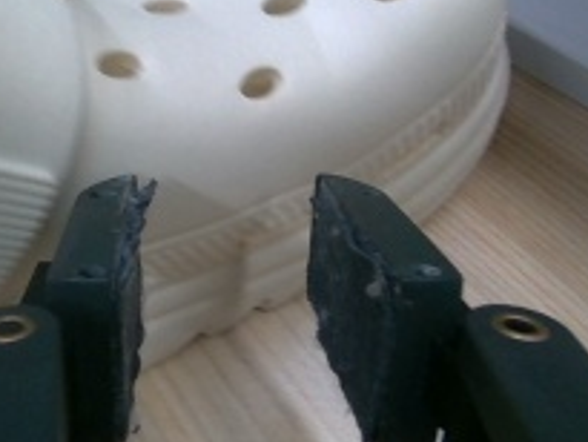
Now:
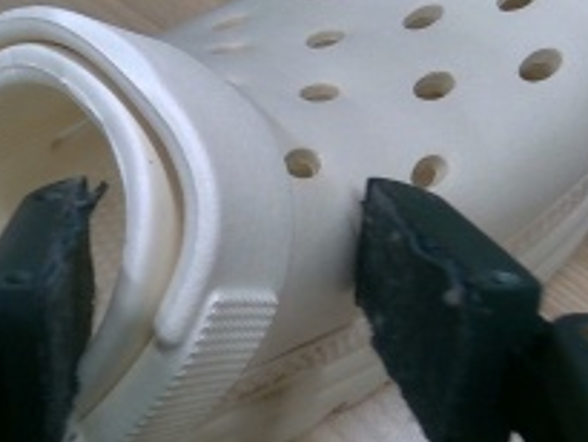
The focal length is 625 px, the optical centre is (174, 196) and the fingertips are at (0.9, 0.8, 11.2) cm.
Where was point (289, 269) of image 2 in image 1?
[78, 154]
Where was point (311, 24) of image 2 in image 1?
out of view
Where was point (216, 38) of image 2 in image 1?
out of view
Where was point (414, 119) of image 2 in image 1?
[255, 32]
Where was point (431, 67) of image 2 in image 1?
out of view
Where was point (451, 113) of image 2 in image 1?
[295, 28]
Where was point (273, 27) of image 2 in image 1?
out of view
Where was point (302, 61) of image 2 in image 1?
out of view
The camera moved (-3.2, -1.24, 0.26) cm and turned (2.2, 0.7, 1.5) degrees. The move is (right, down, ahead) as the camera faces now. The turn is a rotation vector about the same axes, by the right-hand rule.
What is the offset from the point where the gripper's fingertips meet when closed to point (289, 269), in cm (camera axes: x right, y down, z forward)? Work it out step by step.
Same point in image 1: (78, 154)
Lens distortion: small
With the camera's turn undone = (78, 154) rotated by (-2.2, -0.7, -1.5) degrees = (70, 181)
Parallax in x = 70 - 289 = -219 px
Pixels from centre = 70 - 174 = -104 px
Depth = (focal length · move right - pixels from centre · move ahead) / parallax = (625 · (-3.2) - (-104) · 0.26) / (-219) = (-2000 - (-27.04)) / (-219) = -1972.96 / (-219) = 9.0 cm
Right of the camera = (x - centre x) · depth / focal length = (289 - 174) · 9.0 / 625 = 1.7 cm
Down from the camera = (y - centre y) · depth / focal length = (269 - 196) · 9.0 / 625 = 1.1 cm
Offset = (right, down, depth) - fingertips = (1.7, 1.1, 9.0) - (0.9, 0.8, 11.2) = (0.8, 0.3, -2.2) cm
Between the fingers? yes
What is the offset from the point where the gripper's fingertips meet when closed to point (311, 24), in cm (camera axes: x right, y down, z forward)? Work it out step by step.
Same point in image 1: out of view, so can't triangulate
Estimated depth ≈ 13.9 cm
Right of the camera = (x - centre x) · depth / focal length = (311 - 174) · 13.9 / 625 = 3.0 cm
Down from the camera = (y - centre y) · depth / focal length = (24 - 196) · 13.9 / 625 = -3.8 cm
Offset = (right, down, depth) - fingertips = (3.0, -3.8, 13.9) - (0.9, 0.8, 11.2) = (2.1, -4.6, 2.7) cm
Between the fingers? no
